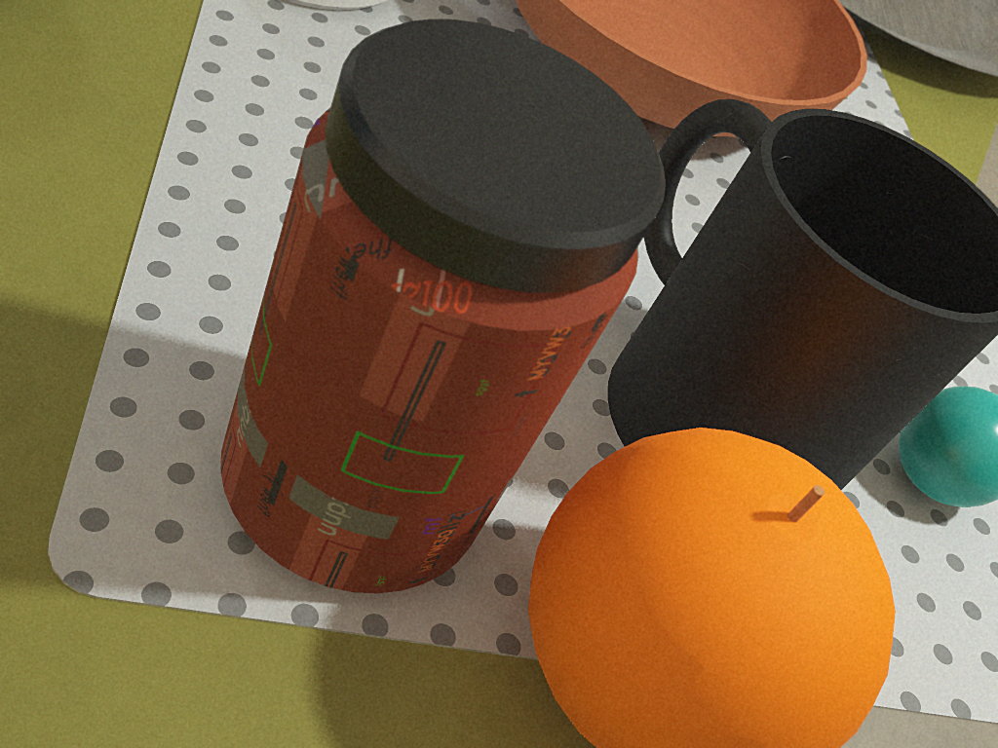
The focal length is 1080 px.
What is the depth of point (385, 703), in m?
0.252
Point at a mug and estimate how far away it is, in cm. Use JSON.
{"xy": [797, 304], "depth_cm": 26.9}
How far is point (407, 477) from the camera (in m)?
0.226
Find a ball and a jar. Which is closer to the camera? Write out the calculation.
Ball: at (954, 447), depth ≈ 34.0 cm
Jar: at (431, 297), depth ≈ 19.1 cm
Compare the depths: 19.1 < 34.0
Closer: jar
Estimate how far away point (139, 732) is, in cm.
22.9
